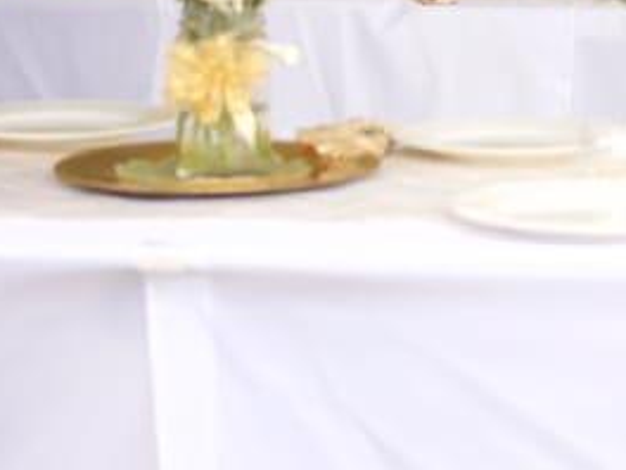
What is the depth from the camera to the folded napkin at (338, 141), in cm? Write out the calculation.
Edges: (296, 139), (391, 139)
Real size across the view ≈ 10.5 cm
Apparent size = 391 - 296 = 95 px
Focal length ≈ 3300 px
Distance = focal length × real size / apparent size = 3300 × 10.5 / 95 = 364.7 cm
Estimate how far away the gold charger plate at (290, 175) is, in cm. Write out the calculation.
Edges: (54, 169), (377, 169)
Real size across the view ≈ 34.1 cm
Apparent size = 377 - 54 = 323 px
Distance = focal length × real size / apparent size = 3300 × 34.1 / 323 = 348.4 cm
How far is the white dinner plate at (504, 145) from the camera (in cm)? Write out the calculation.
Edges: (393, 140), (592, 140)
Real size across the view ≈ 22.7 cm
Apparent size = 592 - 393 = 199 px
Distance = focal length × real size / apparent size = 3300 × 22.7 / 199 = 376.4 cm
